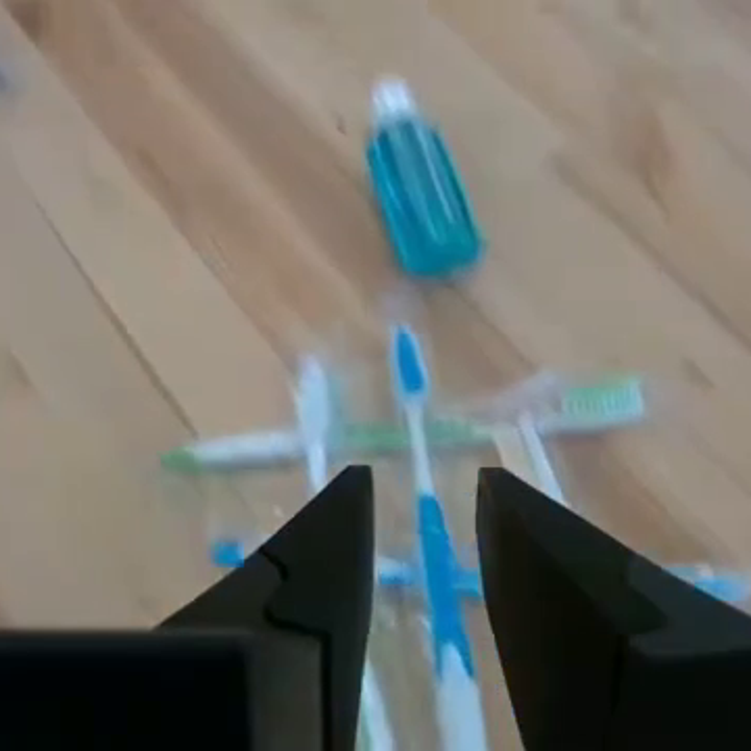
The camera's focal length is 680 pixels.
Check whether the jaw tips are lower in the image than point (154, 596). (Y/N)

N

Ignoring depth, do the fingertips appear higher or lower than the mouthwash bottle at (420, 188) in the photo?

Lower

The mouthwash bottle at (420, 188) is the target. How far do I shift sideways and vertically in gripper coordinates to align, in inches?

Right: 0.5 inches; up: 1.2 inches

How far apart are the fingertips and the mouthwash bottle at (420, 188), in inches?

Approx. 8.0 inches

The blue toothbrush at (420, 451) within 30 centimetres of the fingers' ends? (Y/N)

Y

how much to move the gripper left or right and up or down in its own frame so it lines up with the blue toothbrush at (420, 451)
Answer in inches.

Right: 0.5 inches; down: 2.4 inches

